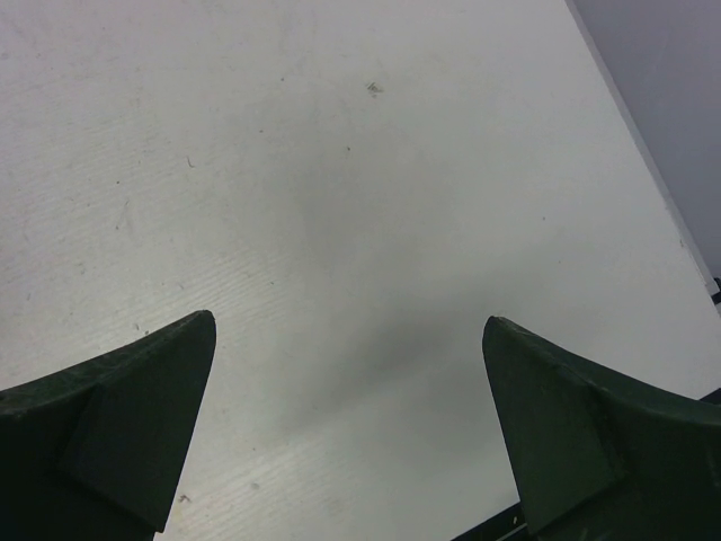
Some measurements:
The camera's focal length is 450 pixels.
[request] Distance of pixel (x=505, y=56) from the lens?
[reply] About 13.5 inches.
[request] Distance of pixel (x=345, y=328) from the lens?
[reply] About 12.0 inches.
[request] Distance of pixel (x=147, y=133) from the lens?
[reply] About 12.0 inches.
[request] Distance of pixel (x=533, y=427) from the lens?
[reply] About 4.2 inches.
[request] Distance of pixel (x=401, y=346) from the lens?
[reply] About 12.2 inches.
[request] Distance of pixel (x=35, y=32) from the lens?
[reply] About 11.9 inches.
